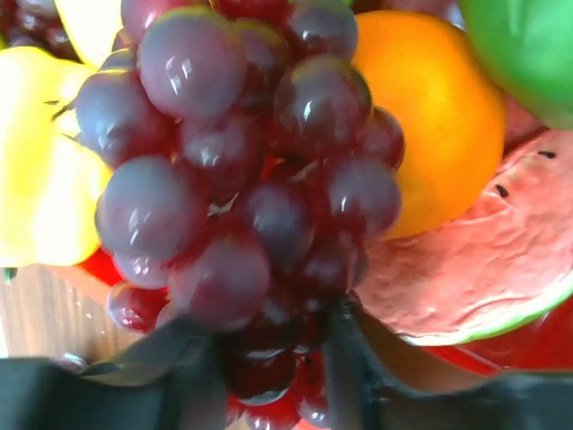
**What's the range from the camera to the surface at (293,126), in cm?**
9.7cm, roughly.

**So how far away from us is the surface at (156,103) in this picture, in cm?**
Depth: 8.9cm.

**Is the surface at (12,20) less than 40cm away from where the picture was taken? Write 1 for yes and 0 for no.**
1

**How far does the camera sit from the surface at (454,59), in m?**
The camera is 0.122m from the surface at (454,59).

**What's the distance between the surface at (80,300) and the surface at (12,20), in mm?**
Approximately 231mm.

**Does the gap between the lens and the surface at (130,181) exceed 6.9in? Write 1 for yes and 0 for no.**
0

